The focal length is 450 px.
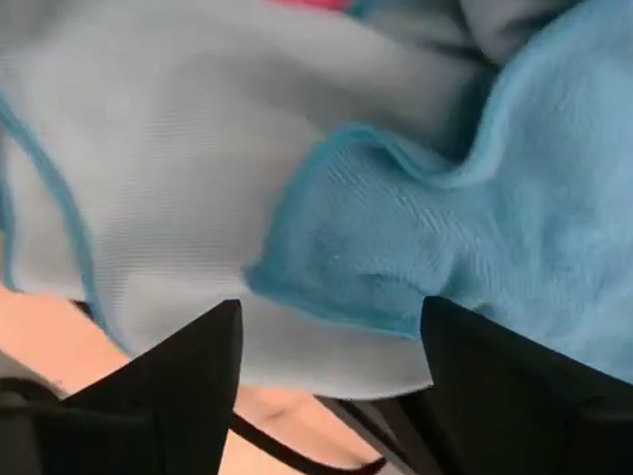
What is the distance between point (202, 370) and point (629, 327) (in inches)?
7.31

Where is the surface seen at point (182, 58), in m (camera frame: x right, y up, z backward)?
(-0.038, 0.050, -0.123)

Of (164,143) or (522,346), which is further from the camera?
(164,143)

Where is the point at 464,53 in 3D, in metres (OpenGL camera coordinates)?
(0.038, 0.048, -0.118)

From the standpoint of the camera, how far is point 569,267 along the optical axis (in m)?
0.150

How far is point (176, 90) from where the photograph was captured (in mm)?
128

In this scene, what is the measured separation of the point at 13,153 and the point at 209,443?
5.11 inches

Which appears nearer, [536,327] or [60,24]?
[60,24]

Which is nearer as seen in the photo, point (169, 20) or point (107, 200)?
point (169, 20)

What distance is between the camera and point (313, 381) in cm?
14.3

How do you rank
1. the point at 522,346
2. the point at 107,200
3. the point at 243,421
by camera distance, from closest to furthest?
the point at 522,346 → the point at 107,200 → the point at 243,421

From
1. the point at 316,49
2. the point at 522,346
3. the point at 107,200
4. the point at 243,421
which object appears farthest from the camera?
the point at 243,421

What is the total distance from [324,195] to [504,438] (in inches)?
2.99

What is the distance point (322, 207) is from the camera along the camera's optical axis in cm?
12.9

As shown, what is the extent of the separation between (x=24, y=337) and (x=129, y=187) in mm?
132

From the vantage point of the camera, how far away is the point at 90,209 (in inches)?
5.86

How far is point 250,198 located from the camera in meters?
0.138

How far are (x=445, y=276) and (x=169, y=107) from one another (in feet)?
0.309

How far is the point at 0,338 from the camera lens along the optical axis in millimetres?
216

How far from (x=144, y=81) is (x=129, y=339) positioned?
0.093 m

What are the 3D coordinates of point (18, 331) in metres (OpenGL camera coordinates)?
(-0.150, -0.047, -0.214)

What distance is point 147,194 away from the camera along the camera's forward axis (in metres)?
0.143

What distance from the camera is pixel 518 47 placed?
11.0cm
